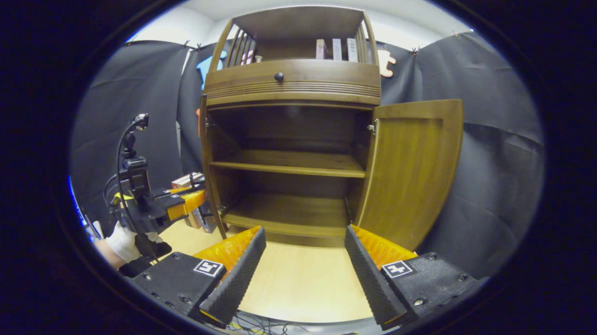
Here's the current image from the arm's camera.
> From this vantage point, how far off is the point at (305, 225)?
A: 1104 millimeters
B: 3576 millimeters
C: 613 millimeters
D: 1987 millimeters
C
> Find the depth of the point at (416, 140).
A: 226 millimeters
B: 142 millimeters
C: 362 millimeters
A
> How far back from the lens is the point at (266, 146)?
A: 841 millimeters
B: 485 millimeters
A
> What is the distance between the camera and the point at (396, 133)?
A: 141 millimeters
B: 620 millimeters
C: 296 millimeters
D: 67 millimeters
C
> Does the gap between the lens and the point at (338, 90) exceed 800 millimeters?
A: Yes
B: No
B
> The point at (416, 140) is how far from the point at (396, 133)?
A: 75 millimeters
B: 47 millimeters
A
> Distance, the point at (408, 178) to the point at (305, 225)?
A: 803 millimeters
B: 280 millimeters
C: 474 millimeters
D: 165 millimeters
C
